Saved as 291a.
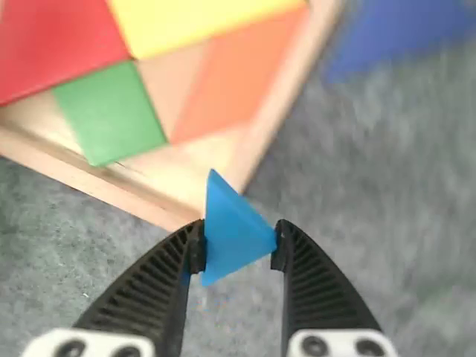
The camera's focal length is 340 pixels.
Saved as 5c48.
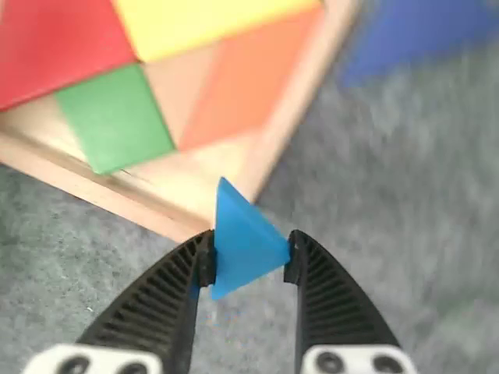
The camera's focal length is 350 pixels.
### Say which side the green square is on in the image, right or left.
left

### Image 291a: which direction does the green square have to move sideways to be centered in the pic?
right

